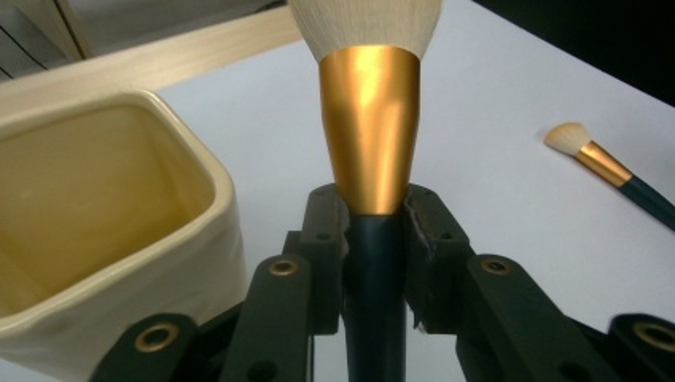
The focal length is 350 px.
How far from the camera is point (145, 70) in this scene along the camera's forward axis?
34.0 centimetres

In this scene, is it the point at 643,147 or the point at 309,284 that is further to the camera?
the point at 643,147

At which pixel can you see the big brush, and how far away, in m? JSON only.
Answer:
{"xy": [370, 134], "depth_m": 0.089}

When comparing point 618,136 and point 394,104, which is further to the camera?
point 618,136

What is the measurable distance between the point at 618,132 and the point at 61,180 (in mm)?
481

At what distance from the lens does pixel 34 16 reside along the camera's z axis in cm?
112.4

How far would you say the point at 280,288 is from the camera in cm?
6.5

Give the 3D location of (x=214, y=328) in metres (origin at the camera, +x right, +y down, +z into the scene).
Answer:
(-0.024, 0.027, 0.066)

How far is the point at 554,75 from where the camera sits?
423mm

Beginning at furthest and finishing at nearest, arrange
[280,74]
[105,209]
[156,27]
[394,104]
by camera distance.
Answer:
[156,27], [280,74], [105,209], [394,104]

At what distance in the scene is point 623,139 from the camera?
365 millimetres

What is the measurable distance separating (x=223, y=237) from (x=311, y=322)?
0.07 m

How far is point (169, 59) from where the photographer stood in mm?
357

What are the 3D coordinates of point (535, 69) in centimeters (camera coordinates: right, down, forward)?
(24.5, -15.1, 42.5)

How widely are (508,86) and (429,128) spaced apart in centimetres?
13.9

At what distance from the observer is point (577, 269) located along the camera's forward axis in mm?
255

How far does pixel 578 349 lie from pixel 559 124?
0.34 meters

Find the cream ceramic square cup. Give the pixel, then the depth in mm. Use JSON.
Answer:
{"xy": [120, 239], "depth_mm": 187}

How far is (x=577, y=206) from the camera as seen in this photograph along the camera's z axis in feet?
0.97
